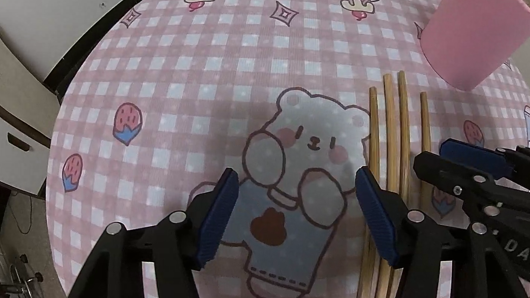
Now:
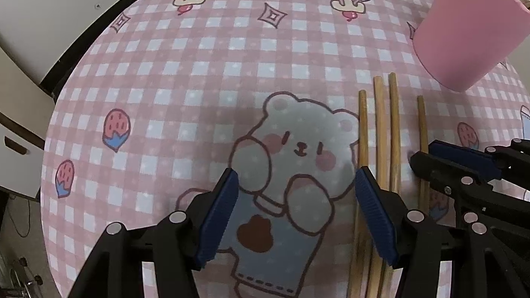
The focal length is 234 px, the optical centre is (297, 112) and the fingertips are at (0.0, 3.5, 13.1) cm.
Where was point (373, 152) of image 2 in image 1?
[384, 147]
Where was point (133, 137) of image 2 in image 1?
[145, 131]
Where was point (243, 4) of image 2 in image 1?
[255, 2]
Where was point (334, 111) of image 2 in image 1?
[346, 106]
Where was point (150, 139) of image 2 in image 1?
[163, 133]
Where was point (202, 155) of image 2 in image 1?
[216, 148]
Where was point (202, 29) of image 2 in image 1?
[215, 25]
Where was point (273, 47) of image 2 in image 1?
[285, 44]
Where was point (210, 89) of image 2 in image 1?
[224, 84]
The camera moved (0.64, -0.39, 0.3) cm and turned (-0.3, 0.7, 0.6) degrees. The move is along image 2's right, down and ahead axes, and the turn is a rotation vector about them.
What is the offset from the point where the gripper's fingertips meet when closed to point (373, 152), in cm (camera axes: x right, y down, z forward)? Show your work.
Match in image 1: (384, 147)
Lens distortion: small
Corrected for the turn = (384, 147) rotated by (0.3, -0.7, -0.6) degrees = (381, 145)
Shift in x = 381 − 373 = 8 px, too small to triangulate
Depth by eye ≈ 14.3 cm
Right of the camera ≈ 4.9 cm
Down from the camera ≈ 2.6 cm
From the fingertips = (right, down, depth) − fingertips = (4.9, 2.6, 14.3) − (0.0, 3.5, 13.1) = (4.9, -0.9, 1.2) cm
Between the fingers? maybe
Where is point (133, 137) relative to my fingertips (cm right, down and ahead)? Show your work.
Match in image 1: (145, 131)
Lens distortion: too large to triangulate
Depth by eye ≈ 12.6 cm
Right of the camera ≈ -10.8 cm
Down from the camera ≈ 1.7 cm
From the fingertips = (right, down, depth) − fingertips = (-10.8, 1.7, 12.6) − (0.0, 3.5, 13.1) = (-10.8, -1.8, -0.5) cm
Between the fingers? no
